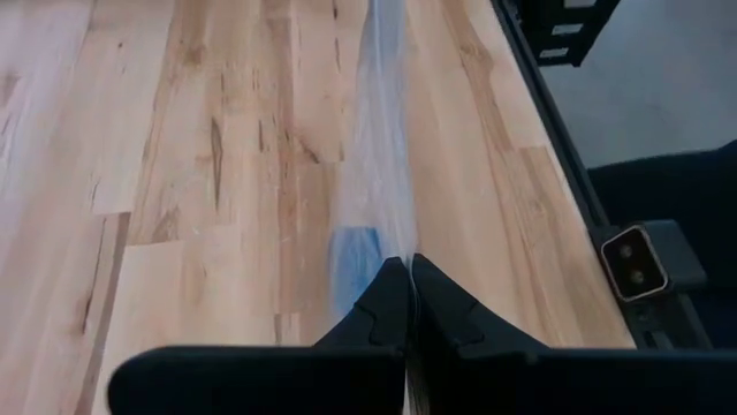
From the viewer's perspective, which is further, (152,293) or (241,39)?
(241,39)

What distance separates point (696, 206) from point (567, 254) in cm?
16.6

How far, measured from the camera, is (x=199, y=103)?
14.08 inches

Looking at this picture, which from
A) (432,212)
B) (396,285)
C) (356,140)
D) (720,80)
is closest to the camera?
(396,285)

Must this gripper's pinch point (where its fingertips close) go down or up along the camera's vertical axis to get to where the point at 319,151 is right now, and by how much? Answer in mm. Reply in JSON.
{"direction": "up", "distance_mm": 72}

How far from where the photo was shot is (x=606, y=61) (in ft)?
5.094

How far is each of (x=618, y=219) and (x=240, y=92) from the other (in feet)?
1.202

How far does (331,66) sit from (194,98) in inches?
5.45

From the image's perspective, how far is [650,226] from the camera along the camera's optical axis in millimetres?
238

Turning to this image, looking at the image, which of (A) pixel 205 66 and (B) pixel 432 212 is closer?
(B) pixel 432 212

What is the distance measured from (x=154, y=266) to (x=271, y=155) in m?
0.128

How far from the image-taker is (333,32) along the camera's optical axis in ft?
1.335

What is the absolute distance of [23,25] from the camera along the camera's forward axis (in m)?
0.409

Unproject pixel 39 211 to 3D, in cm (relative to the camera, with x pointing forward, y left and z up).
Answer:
(30.3, 27.2, 0.0)

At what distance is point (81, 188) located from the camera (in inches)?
12.35

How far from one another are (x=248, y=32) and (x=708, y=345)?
0.471 m

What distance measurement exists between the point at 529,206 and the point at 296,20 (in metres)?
0.320

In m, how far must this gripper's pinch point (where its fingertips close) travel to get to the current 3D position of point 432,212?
0.198

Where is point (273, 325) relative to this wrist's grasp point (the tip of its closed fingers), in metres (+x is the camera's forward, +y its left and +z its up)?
(0.152, 0.079, -0.061)

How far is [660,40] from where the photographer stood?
1.623 metres

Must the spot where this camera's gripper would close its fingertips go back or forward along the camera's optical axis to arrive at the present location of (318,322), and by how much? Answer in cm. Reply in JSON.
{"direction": "forward", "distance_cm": 15.3}

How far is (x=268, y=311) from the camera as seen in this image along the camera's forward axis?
0.266 meters

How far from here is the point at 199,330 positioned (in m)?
0.259

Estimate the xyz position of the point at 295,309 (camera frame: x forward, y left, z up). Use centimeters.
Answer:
(26.6, 5.4, -7.0)

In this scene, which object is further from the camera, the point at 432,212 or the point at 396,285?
the point at 432,212

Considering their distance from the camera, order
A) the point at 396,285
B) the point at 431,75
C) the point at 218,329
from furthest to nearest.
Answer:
the point at 431,75 > the point at 218,329 > the point at 396,285

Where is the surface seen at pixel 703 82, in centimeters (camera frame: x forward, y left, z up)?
(149.8, -134.5, 52.1)
